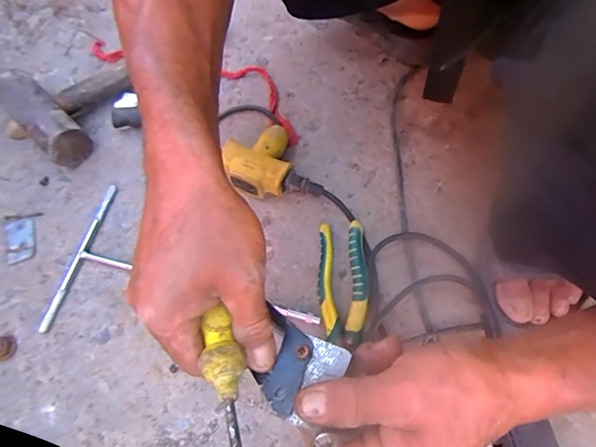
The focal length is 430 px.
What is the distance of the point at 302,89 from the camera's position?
23.12 inches

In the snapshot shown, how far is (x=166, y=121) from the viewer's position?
0.245 m

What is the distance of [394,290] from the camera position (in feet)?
1.543

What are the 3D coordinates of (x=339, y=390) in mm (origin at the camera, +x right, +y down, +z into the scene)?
(23, 91, 232)

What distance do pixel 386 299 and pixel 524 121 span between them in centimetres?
28.0

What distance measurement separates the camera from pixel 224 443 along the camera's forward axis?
43.2 cm

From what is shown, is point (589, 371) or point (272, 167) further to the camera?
point (272, 167)

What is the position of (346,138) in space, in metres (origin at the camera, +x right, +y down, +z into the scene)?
(0.064, -0.110, 0.548)

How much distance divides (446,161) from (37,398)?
524mm

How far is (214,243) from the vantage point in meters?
0.238

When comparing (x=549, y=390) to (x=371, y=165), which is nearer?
(x=549, y=390)

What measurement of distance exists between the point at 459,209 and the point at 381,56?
25.2 cm

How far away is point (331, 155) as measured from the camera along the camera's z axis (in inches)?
21.27

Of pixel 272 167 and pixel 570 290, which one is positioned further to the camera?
pixel 272 167

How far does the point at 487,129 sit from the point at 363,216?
19.7 cm

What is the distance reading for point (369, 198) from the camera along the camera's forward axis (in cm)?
51.6

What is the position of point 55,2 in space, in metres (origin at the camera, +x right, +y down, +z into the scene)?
(-0.382, -0.350, 0.712)

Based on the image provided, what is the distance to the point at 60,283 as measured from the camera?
1.661ft

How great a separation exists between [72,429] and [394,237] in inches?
15.37

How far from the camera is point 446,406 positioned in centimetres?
21.2

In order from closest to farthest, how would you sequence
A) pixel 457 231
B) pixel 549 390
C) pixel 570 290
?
pixel 549 390, pixel 570 290, pixel 457 231

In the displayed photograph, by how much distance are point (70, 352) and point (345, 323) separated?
0.298 m

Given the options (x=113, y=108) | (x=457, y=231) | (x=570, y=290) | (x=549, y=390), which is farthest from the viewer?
(x=113, y=108)
